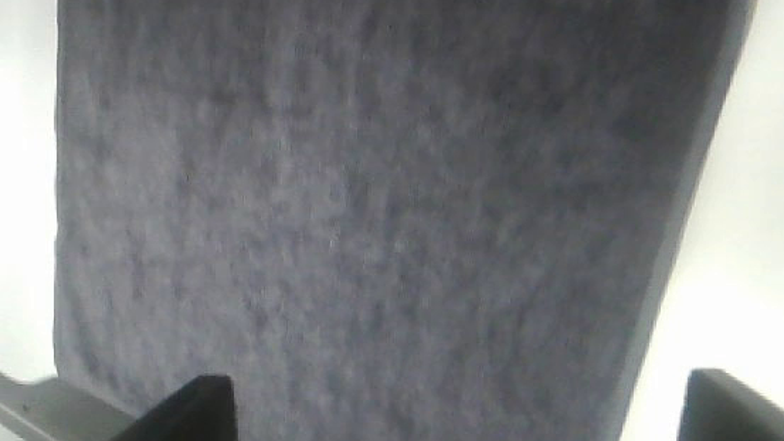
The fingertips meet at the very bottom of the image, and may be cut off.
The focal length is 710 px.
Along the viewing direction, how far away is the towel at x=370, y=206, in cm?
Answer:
Roughly 29.1 centimeters.
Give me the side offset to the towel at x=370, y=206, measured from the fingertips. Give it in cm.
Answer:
3.1 centimeters left, approximately.
